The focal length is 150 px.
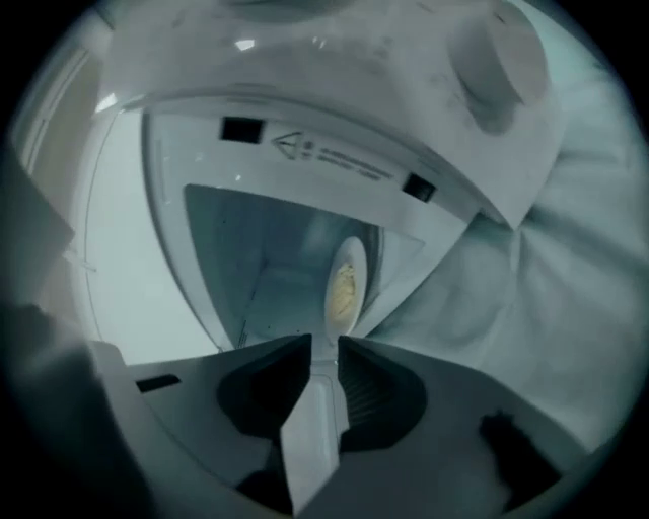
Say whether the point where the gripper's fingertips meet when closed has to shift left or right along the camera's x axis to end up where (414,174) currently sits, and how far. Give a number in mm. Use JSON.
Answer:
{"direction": "right", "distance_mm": 60}

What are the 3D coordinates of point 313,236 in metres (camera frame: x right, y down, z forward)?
(-0.031, -0.059, 0.412)

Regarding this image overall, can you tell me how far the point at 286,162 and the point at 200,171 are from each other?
50 millimetres

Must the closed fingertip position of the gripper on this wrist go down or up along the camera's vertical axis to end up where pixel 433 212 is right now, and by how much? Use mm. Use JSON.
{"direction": "up", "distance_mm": 86}

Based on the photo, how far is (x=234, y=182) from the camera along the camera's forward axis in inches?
2.87

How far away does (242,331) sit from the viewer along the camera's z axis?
0.836 ft

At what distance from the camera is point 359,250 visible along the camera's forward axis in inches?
7.36

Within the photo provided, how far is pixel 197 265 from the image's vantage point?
0.104 metres

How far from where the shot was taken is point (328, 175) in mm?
76

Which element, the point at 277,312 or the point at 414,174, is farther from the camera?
the point at 277,312

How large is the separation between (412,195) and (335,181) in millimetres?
50

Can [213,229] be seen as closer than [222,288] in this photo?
Yes

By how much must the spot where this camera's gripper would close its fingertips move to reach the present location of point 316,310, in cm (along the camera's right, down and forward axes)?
(-1.3, 7.4, 25.2)

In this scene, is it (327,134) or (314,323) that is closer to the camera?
(327,134)

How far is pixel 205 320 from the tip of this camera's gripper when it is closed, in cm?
15.9

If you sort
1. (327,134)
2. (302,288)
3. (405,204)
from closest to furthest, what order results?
(327,134)
(405,204)
(302,288)

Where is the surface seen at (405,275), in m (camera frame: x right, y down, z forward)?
(0.076, 0.016, 0.136)

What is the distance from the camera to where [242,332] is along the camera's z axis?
25.4cm

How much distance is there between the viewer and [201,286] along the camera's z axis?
120 mm

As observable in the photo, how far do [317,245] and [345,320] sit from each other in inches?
10.41

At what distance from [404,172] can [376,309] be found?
149mm

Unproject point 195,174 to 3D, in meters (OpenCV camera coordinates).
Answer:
(-0.073, -0.047, 0.065)

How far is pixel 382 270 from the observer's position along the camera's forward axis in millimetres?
166

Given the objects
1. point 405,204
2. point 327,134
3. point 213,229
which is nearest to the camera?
point 327,134

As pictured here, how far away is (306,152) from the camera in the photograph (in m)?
0.067

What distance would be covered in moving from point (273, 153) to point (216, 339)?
0.264 meters
